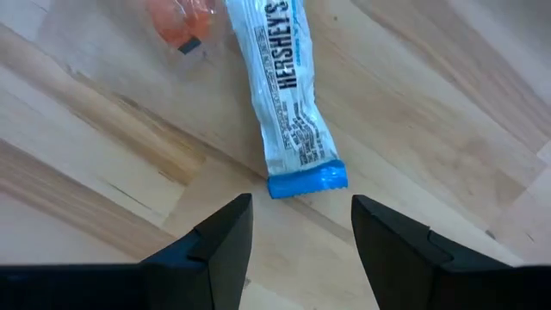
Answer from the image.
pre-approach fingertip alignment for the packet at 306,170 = 0.2 cm right, 1.2 cm up
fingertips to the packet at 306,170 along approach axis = 0.8 cm
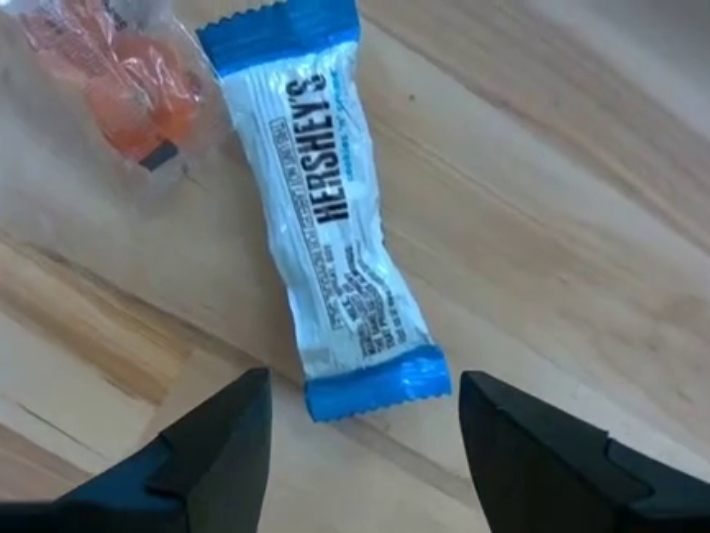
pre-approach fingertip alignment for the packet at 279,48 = 1.8 cm left, 6.7 cm up
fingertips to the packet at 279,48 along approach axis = 2.4 cm
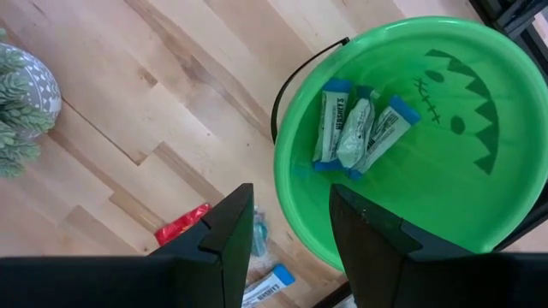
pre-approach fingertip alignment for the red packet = 13.4 cm left, 14.7 cm down
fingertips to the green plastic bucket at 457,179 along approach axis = 10.4 cm
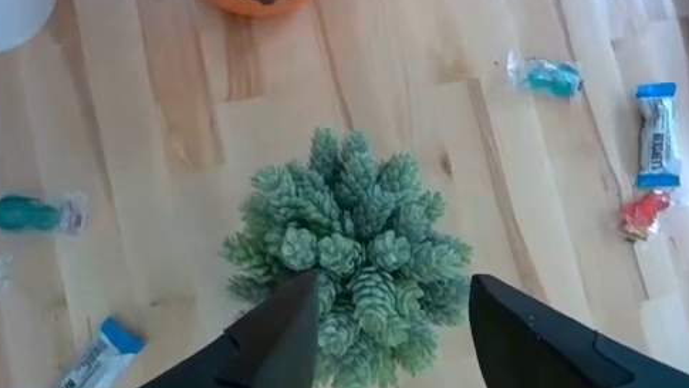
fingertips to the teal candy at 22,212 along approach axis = 21.2 cm
